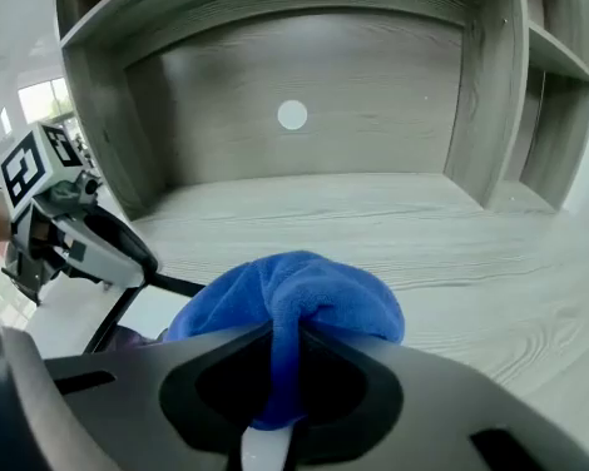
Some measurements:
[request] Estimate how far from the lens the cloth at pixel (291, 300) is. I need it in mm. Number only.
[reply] 104
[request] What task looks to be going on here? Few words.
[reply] Probably wiping the wooden surface
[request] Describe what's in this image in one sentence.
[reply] A gripper holds a bunched-up blue cloth over a light wood-grain surface with open shelving behind it, while another gripper carrying a marker cube is at the left.
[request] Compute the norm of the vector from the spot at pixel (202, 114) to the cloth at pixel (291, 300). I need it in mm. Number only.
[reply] 353
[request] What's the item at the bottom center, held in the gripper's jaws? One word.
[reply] Cloth
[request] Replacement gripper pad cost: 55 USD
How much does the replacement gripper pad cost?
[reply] 55 USD
